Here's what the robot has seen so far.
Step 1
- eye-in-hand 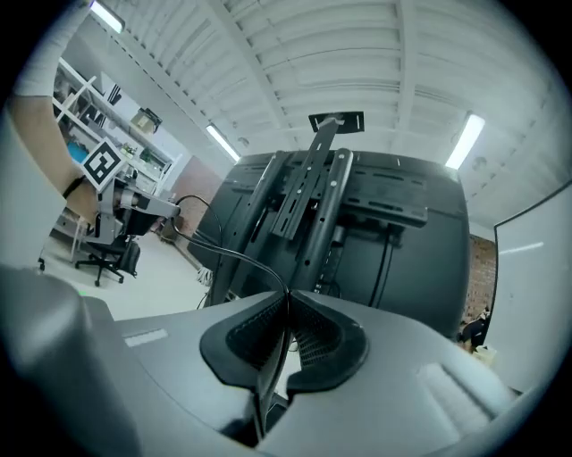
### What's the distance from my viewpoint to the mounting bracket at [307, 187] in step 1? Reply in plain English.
From the lens, the mounting bracket at [307, 187] in step 1 is about 37.3 centimetres away.

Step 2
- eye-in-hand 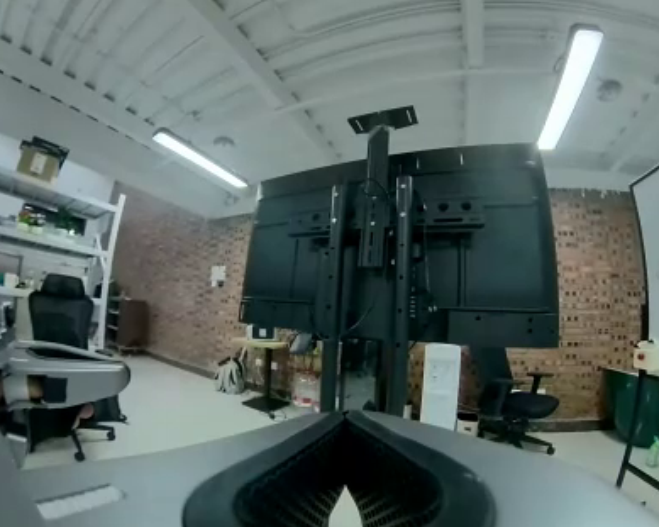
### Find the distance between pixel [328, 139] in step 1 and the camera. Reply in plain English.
Measured from the camera, pixel [328, 139] in step 1 is 42.3 centimetres away.

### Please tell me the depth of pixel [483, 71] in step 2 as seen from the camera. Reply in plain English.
Pixel [483, 71] in step 2 sits 135.7 centimetres from the camera.

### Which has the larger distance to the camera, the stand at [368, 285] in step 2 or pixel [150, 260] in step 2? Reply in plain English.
Of the pair the stand at [368, 285] in step 2 and pixel [150, 260] in step 2, the one farther out is pixel [150, 260] in step 2.

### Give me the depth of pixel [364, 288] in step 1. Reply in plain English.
The distance between the lens and pixel [364, 288] in step 1 is 29.2 centimetres.

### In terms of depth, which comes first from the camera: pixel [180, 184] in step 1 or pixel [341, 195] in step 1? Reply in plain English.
Comparing pixel [180, 184] in step 1 with pixel [341, 195] in step 1, the nearer to the camera is pixel [341, 195] in step 1.

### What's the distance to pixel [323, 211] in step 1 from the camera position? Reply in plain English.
From where the picture was taken, pixel [323, 211] in step 1 is about 27.6 centimetres away.

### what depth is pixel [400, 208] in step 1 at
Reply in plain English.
From the lens, pixel [400, 208] in step 1 is about 25.5 centimetres away.

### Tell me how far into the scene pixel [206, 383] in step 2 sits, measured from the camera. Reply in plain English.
The estimated depth of pixel [206, 383] in step 2 from the camera is 312.6 centimetres.

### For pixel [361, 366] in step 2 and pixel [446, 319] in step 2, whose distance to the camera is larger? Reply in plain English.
Comparing pixel [361, 366] in step 2 with pixel [446, 319] in step 2, the object at greater depth is pixel [361, 366] in step 2.

